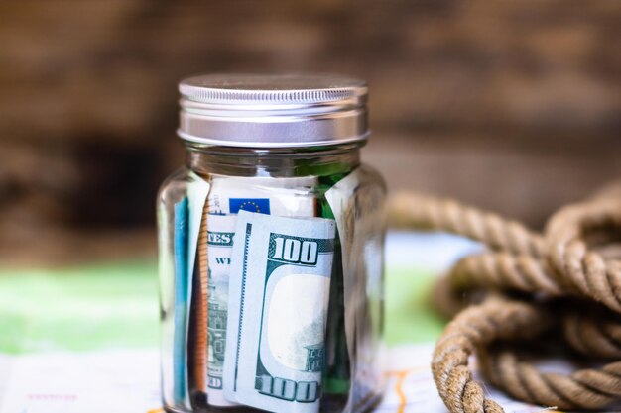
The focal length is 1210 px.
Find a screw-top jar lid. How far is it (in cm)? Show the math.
Pixel: (273, 110)
Opposite edges: (182, 110), (366, 110)
Size in the image = 366 − 182 = 184 px
Actual size ≈ 6.1 cm
Distance from the camera = focal length × actual size ÷ size in the image = 1210 × 6.1 ÷ 184 = 40.1 cm
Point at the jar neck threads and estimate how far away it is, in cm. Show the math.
Pixel: (274, 160)
Opposite edges: (186, 160), (359, 160)
Size in the image = 359 − 186 = 173 px
Actual size ≈ 5.9 cm
Distance from the camera = focal length × actual size ÷ size in the image = 1210 × 5.9 ÷ 173 = 41.3 cm
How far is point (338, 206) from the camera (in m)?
0.407
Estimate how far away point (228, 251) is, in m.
0.405
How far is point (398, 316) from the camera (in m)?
0.531
